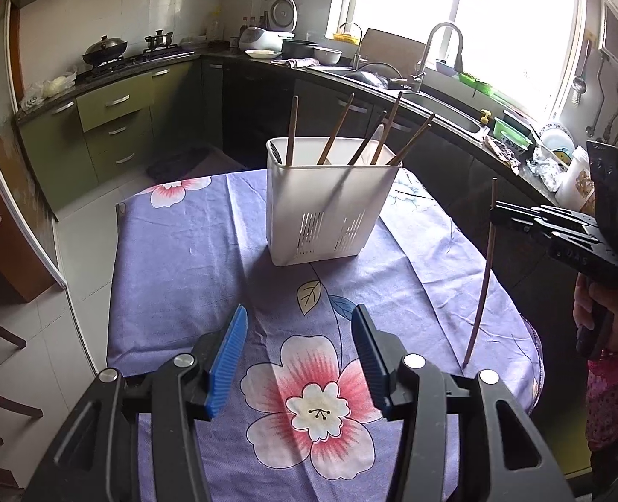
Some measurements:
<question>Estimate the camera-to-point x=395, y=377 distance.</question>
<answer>About 7.6 cm.</answer>
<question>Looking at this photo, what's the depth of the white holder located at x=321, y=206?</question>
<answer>About 28.2 cm.</answer>
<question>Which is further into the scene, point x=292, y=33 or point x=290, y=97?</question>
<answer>Point x=292, y=33.</answer>
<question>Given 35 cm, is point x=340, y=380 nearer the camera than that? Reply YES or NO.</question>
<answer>YES.</answer>
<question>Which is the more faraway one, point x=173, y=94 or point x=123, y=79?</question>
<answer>Point x=173, y=94.</answer>
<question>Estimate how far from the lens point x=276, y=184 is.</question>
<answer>About 25.0 cm.</answer>
